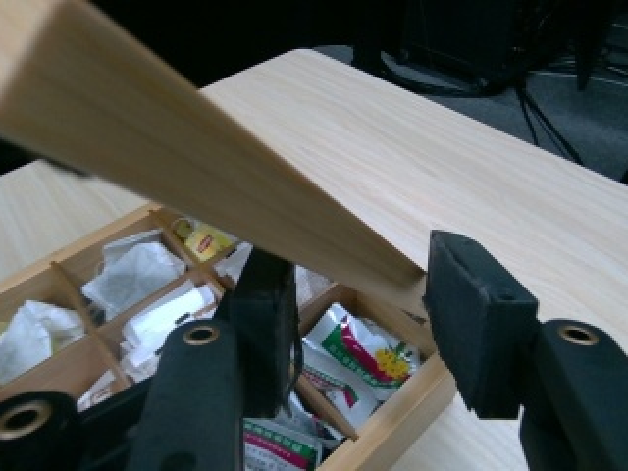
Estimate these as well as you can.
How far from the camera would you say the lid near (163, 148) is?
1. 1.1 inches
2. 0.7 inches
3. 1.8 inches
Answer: 3. 1.8 inches
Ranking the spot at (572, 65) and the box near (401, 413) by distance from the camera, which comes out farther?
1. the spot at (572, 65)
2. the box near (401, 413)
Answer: 1. the spot at (572, 65)
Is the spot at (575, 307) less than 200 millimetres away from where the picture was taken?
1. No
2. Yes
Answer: 1. No
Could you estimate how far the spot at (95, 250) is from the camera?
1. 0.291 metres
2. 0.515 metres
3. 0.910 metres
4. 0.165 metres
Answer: 1. 0.291 metres
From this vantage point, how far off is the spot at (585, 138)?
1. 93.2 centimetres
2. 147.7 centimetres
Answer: 2. 147.7 centimetres
